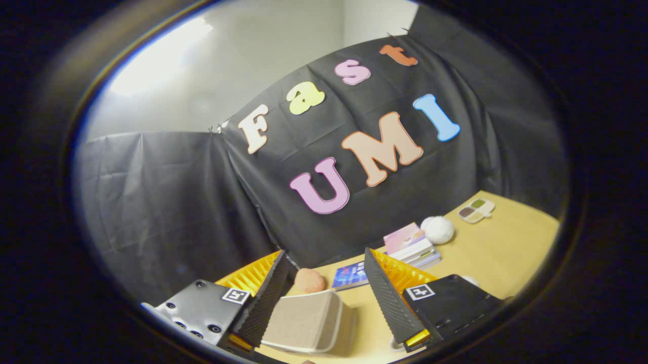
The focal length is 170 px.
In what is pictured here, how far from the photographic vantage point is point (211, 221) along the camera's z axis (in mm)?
797

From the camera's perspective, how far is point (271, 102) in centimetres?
91.8

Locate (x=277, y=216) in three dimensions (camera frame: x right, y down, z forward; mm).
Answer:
(-321, 209, 1019)

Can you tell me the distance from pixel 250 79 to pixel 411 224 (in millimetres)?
1531

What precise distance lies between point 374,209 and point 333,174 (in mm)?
310

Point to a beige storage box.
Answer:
[304, 321]

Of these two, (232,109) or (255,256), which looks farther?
(232,109)

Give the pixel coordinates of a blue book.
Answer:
(349, 276)

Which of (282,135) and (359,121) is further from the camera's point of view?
(282,135)

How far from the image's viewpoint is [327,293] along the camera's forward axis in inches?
14.74

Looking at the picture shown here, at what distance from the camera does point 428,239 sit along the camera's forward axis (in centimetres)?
51.8

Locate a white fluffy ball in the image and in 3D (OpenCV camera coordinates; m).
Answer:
[438,230], at (0.408, 0.177, 0.494)

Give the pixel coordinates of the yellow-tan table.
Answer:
(500, 257)

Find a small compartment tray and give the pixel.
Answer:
[475,211]

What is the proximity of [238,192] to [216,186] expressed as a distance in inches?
6.42

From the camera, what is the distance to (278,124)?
36.55 inches

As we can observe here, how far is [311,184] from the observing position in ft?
3.05

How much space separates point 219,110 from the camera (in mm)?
1016

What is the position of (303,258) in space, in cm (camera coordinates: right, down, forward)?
(-16.2, 54.0, 101.2)

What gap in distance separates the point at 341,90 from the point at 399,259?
0.99 m

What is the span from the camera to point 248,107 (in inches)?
38.21
